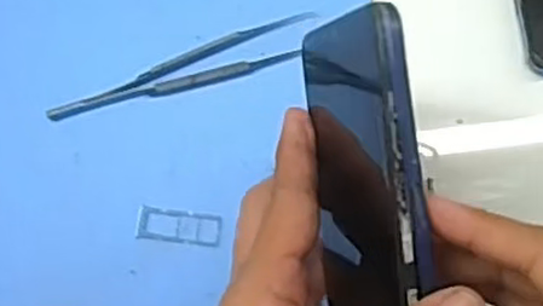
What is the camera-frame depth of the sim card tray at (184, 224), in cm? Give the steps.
Edge pixels: (137, 222), (222, 233)
Physical size across the view ≈ 4.0 cm
Size in pixels = √((222 − 137)² + (233 − 222)²) = 86 px
Focal length ≈ 820 px
Depth = focal length × physical size / size in pixels = 820 × 4.0 / 86 = 38.1 cm
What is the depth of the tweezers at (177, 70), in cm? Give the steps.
Edge pixels: (46, 114), (317, 16)
Physical size across the view ≈ 13.5 cm
Size in pixels = √((317 − 46)² + (114 − 16)²) = 288 px
Depth = focal length × physical size / size in pixels = 820 × 13.5 / 288 = 38.4 cm
